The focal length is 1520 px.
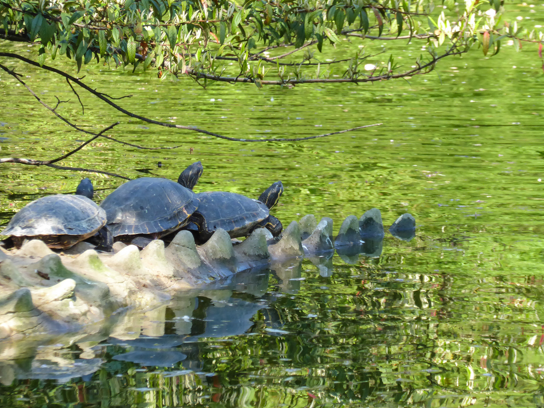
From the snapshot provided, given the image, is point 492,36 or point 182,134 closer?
point 492,36

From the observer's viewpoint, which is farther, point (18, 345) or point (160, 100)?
point (160, 100)

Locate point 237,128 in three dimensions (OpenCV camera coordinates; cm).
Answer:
(-60, -132, 2666)

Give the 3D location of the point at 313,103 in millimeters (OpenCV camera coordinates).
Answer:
(914, -2188, 33069)

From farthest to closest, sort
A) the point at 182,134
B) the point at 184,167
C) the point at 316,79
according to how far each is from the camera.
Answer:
the point at 182,134
the point at 184,167
the point at 316,79

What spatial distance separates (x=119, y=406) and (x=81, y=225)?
15.8ft

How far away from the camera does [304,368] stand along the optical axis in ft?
30.0

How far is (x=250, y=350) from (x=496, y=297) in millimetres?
3043

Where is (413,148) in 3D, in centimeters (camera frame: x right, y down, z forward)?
(232, -90, 2477)

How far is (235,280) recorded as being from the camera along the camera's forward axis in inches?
525

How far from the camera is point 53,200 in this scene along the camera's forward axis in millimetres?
13005

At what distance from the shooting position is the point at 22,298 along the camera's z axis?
10.0m

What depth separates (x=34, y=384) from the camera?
27.8 ft

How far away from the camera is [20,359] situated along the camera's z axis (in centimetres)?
919

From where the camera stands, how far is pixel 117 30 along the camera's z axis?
10.1 m

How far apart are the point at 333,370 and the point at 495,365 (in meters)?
1.03

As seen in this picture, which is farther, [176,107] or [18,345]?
[176,107]

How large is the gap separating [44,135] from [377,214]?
1072 cm

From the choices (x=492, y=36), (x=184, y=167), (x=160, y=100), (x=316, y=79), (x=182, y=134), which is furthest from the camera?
(x=160, y=100)

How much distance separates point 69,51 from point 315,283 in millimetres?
3039

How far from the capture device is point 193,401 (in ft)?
26.9

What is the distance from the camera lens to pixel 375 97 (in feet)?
112

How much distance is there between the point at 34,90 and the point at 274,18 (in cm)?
2246
